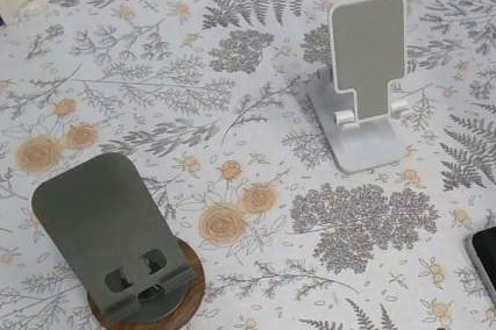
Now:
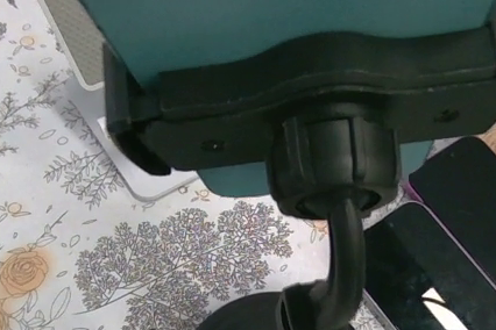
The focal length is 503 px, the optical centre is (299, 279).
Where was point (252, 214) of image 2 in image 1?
[414, 198]
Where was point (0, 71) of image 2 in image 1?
[265, 66]
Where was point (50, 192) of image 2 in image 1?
[284, 152]
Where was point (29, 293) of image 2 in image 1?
[260, 213]
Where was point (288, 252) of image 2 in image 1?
[433, 230]
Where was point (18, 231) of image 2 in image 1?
[259, 173]
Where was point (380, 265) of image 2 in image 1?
out of view
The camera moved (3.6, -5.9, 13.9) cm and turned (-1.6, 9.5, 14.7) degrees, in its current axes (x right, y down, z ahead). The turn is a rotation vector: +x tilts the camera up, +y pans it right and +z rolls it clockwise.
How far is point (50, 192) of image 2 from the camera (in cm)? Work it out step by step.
Match in image 1: (284, 152)
Lens distortion: small
Without the rotation = (284, 152) rotated by (1.6, -9.5, -14.7) degrees = (165, 153)
Parallax in x = 165 - 50 = 115 px
Pixels from centre = 165 - 299 = -134 px
Depth = (focal length * move right - pixels from centre * move ahead) / parallax = (503 * 3.6 - (-134) * 13.9) / 115 = (1810.8 - (-1862.6)) / 115 = 3673.4 / 115 = 31.9 cm
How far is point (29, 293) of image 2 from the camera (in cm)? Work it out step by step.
Match in image 1: (260, 213)
Lens distortion: small
Without the rotation = (260, 213) rotated by (1.6, -9.5, -14.7) degrees = (157, 220)
Parallax in x = 157 - 29 = 128 px
Pixels from centre = 157 - 299 = -142 px
Depth = (focal length * move right - pixels from centre * move ahead) / parallax = (503 * 3.6 - (-142) * 13.9) / 128 = (1810.8 - (-1973.8)) / 128 = 3784.6 / 128 = 29.6 cm
